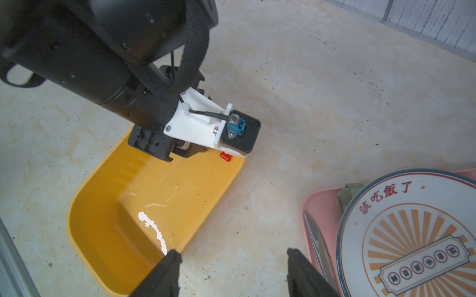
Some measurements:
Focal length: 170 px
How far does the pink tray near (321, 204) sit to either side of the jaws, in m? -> 0.120 m right
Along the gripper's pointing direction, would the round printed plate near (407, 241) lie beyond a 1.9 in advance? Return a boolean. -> true
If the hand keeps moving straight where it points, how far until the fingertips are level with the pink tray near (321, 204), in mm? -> 121 mm
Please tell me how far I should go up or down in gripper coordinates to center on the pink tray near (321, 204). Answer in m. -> 0.073 m down
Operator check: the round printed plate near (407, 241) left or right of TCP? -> right
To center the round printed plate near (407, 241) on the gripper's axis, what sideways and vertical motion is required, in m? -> 0.208 m right, 0.087 m down
